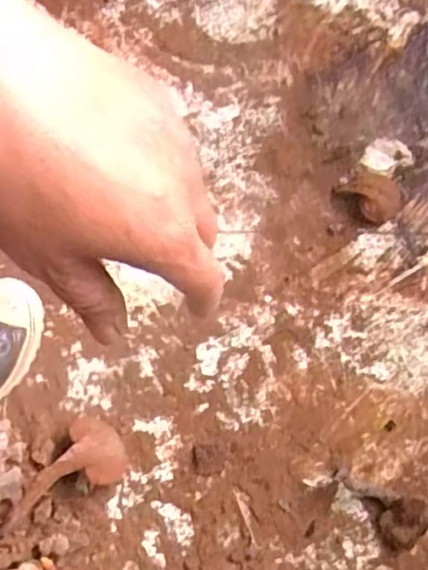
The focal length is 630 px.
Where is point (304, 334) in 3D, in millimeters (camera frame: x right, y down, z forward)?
(86, 47, 593)

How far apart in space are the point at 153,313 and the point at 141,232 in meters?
0.406

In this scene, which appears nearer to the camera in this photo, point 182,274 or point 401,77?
point 182,274

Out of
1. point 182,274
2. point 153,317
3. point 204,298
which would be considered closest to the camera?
point 182,274

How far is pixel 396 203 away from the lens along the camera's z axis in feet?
2.064

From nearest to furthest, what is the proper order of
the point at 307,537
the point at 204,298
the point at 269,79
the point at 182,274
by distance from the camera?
the point at 182,274, the point at 204,298, the point at 307,537, the point at 269,79

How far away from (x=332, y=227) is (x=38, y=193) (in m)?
0.474

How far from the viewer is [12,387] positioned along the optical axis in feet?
1.896

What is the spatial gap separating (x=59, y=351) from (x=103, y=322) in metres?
0.369

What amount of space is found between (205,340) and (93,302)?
0.363 metres

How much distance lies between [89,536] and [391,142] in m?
0.480

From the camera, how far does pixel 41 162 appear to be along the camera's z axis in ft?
0.586

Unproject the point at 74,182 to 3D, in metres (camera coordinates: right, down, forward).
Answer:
(-0.041, -0.030, 0.186)

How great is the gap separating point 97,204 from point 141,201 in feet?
0.048

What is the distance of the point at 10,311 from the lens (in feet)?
1.870

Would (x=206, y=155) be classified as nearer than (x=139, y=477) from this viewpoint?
No

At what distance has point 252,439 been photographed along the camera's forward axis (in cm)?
56.5

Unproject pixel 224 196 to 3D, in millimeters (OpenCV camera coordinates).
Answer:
(11, -89, 639)

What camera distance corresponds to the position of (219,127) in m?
0.660

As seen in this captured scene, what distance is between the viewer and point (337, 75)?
0.683m

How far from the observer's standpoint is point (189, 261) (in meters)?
0.224

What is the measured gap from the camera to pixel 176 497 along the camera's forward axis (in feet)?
1.806

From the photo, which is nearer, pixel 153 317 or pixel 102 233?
pixel 102 233
